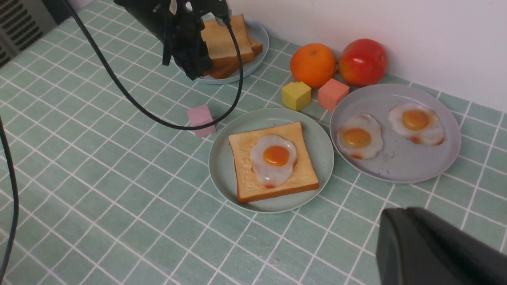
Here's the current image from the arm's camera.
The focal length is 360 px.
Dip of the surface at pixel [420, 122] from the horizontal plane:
9°
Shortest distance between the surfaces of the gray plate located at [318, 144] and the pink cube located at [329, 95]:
3.9 cm
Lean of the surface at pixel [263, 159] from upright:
89°
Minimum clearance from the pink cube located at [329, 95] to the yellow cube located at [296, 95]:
1.3 cm
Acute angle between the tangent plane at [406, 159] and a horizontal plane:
1°
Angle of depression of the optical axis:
52°
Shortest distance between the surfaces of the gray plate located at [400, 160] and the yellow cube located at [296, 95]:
4.7 cm
